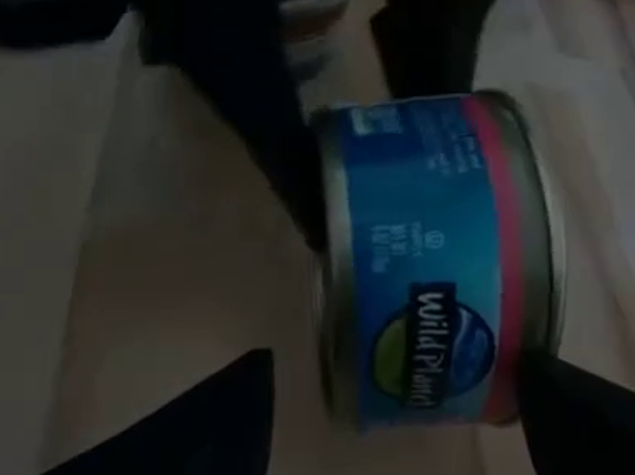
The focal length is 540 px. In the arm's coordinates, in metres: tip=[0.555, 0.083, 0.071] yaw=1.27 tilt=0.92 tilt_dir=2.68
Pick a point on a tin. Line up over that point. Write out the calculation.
Tin: at (437, 259)
Going straight down, the gripper lands at: (402, 368)
Error right in the image ≈ 0.002 m
Error up in the image ≈ 0.015 m
Image right, in the arm's axes = (cos(yaw), sin(yaw)) = (cos(1.27), sin(1.27)) = (0.296, 0.955)
Image up, in the arm's axes = (-sin(yaw), cos(yaw)) = (-0.955, 0.296)
Move = error right × image right + error up × image up = 0.002 × (0.296, 0.955) + 0.015 × (-0.955, 0.296) = (-0.014, 0.006) m
Goal = tip + move = (0.555, 0.083) + (-0.014, 0.006) = (0.541, 0.089) m
Distance to move = √((-0.014)² + 0.006²) = 0.015 m
Already lined up (within 0.02 m)? 0.015 < 0.02, so yes
